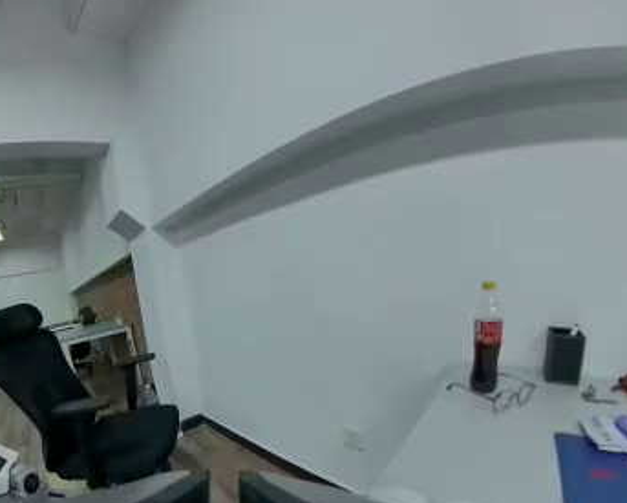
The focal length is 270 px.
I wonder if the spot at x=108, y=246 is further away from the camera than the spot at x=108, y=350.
no

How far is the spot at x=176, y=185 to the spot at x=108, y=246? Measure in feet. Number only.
5.8

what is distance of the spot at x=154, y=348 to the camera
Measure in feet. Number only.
5.6

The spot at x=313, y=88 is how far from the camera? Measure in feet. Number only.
3.1

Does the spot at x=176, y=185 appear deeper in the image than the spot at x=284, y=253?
yes

